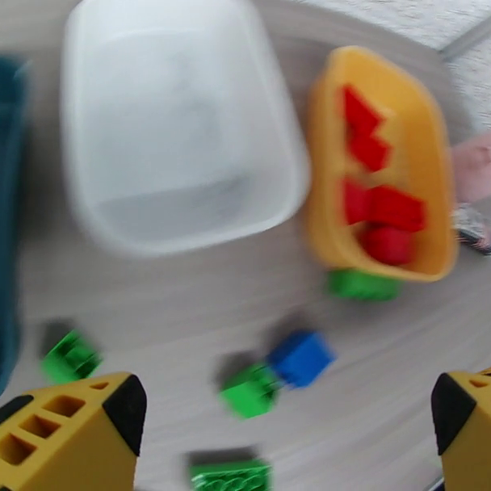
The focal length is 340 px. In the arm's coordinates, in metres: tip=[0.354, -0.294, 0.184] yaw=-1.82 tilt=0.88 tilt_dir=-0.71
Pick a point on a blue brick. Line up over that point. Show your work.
Blue brick: pixel (302, 357)
Where the gripper would land: (168, 360)
Offset right in the image ≈ 0.098 m
Offset up in the image ≈ 0.004 m
Image right, in the arm's axes = (cos(yaw), sin(yaw)) = (cos(-1.82), sin(-1.82)) = (-0.247, -0.969)
Image up, in the arm's axes = (-sin(yaw), cos(yaw)) = (0.969, -0.247)
Move = offset right × image right + offset up × image up = 0.098 × (-0.247, -0.969) + 0.004 × (0.969, -0.247) = (-0.020, -0.096) m
Target = tip + move = (0.354, -0.294) + (-0.020, -0.096) = (0.334, -0.390) m
Distance to move = √((-0.020)² + (-0.096)²) = 0.098 m
Already lined up (within 0.02 m)? 0.098 ≥ 0.02, so no
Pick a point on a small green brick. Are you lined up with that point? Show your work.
Small green brick: pixel (250, 392)
Where the gripper would land: (168, 360)
Offset right in the image ≈ 0.055 m
Offset up in the image ≈ -0.022 m
Image right, in the arm's axes = (cos(yaw), sin(yaw)) = (cos(-1.82), sin(-1.82)) = (-0.247, -0.969)
Image up, in the arm's axes = (-sin(yaw), cos(yaw)) = (0.969, -0.247)
Move = offset right × image right + offset up × image up = 0.055 × (-0.247, -0.969) + (-0.022) × (0.969, -0.247) = (-0.035, -0.048) m
Target = tip + move = (0.354, -0.294) + (-0.035, -0.048) = (0.319, -0.342) m
Distance to move = √((-0.035)² + (-0.048)²) = 0.059 m
Lined up (within 0.02 m)? 0.059 ≥ 0.02, so no
